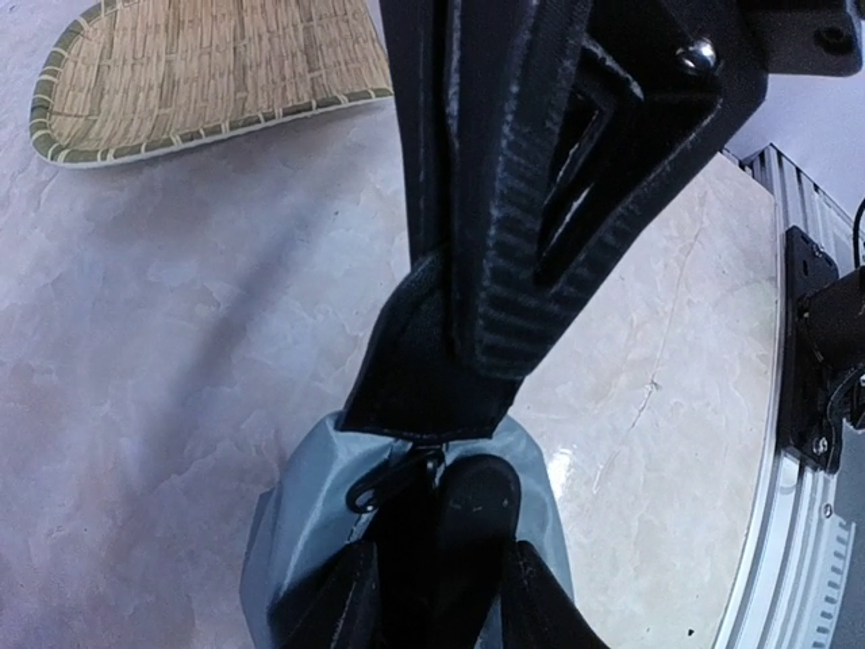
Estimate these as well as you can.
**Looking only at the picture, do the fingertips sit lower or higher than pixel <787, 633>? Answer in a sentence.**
The fingertips are higher in the picture.

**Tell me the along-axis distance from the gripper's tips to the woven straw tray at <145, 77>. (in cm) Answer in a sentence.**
In the gripper's forward direction, the gap from the tips to the woven straw tray at <145, 77> measures 20.8 centimetres.

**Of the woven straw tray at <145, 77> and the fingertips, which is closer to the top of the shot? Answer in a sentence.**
The woven straw tray at <145, 77> is closer to the top edge than the fingertips.

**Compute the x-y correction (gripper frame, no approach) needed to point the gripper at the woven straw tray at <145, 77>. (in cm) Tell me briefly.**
Go 17.6 centimetres left and 12.3 centimetres up.

